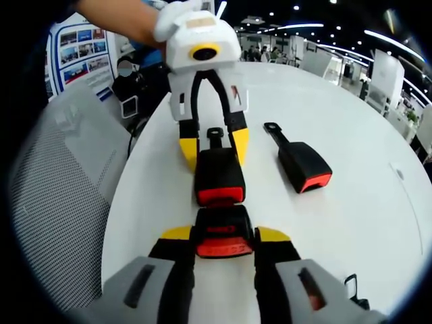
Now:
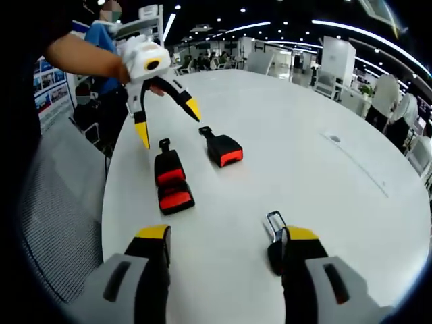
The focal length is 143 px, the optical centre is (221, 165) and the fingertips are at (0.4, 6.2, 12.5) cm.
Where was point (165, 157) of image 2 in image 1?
[216, 162]
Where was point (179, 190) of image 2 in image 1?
[237, 236]
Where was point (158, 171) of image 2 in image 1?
[201, 181]
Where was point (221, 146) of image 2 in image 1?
[305, 163]
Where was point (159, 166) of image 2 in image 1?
[206, 174]
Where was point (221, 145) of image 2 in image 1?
[304, 161]
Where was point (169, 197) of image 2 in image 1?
[219, 243]
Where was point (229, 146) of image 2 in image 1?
[316, 165]
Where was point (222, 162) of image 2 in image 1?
[304, 186]
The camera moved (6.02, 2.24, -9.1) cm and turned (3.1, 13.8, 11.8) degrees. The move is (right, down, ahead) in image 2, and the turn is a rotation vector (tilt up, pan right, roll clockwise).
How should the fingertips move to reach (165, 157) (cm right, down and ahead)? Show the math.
Match in image 1: (216, 162)
Lens distortion: too large to triangulate
Estimated depth: about 24.6 cm
Right of the camera: about -10.2 cm
Down from the camera: about -1.4 cm
From the fingertips = (right, down, depth) - fingertips = (-10.2, -1.4, 24.6) - (0.4, 6.2, 12.5) = (-10.6, -7.6, 12.1) cm
Is that point where the fingertips would close? no
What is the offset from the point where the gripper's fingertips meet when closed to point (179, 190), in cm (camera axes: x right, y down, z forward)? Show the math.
Match in image 1: (237, 236)
Lens distortion: small
Without the rotation = (237, 236) rotated by (-3.1, -13.8, -11.8) degrees = (218, 244)
Parallax in y = 244 - 190 = 54 px
Pixels from centre = 244 - 165 = 79 px
Depth = (focal length * move down - pixels from centre * move ahead) / parallax = (143 * 2.24 - 79 * (-9.1)) / 54 = (320.32 - (-718.9)) / 54 = 1039.22 / 54 = 19.2 cm
Right of the camera: about -5.9 cm
Down from the camera: about 3.6 cm
From the fingertips = (right, down, depth) - fingertips = (-5.9, 3.6, 19.2) - (0.4, 6.2, 12.5) = (-6.3, -2.6, 6.7) cm
Is that point where the fingertips would close? no
